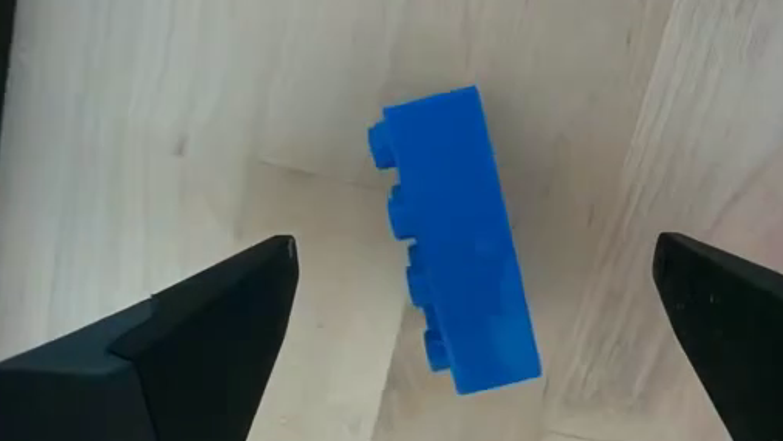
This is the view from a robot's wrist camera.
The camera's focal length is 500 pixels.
Question: Tell me the sideways distance I'd have to cover to line up with the glossy studded blue brick seen at column 457, row 243.
Answer: 0.005 metres to the left, more or less.

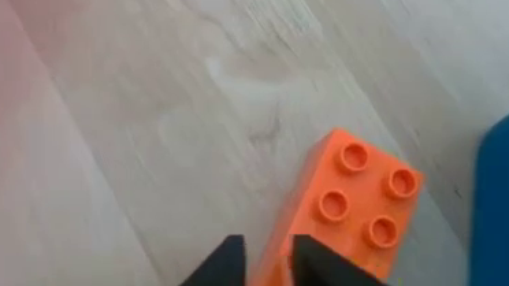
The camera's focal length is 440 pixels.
Question: Tell me the sideways distance I'd have to cover to line up with the orange brick seen at column 345, row 241.
Answer: 0.022 metres to the right, more or less.

